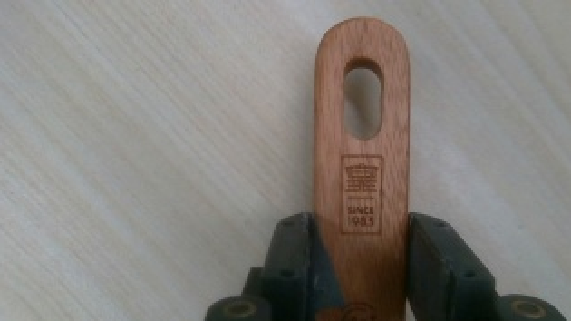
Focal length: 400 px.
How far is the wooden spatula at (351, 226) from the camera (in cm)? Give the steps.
Real span ≈ 2.1 cm
Edges: (318, 226), (407, 227)
Span in pixels = √((407 − 318)² + (227 − 226)²) = 89 px
Distance from the camera = focal length × real span ÷ span in pixels = 400 × 2.1 ÷ 89 = 9.4 cm
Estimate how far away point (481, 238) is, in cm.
12.9
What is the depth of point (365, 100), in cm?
10.8
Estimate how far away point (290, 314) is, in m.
0.073
